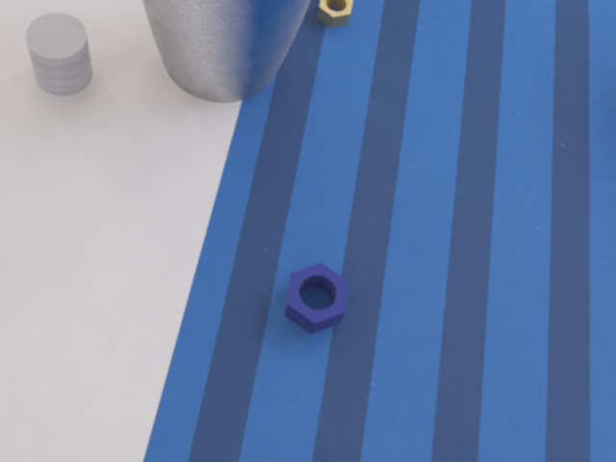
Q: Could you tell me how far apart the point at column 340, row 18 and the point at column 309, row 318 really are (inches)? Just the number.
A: 5.3
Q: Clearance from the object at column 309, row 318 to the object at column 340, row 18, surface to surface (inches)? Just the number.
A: 4.4
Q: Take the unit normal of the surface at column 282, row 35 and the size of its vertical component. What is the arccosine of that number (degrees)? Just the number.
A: 82
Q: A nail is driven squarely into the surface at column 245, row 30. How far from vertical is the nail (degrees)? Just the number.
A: 84
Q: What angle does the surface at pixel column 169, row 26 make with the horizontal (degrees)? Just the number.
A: 83
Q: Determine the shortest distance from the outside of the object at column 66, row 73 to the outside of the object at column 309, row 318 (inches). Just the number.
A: 4.2
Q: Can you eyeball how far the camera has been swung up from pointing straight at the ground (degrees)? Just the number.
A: 28
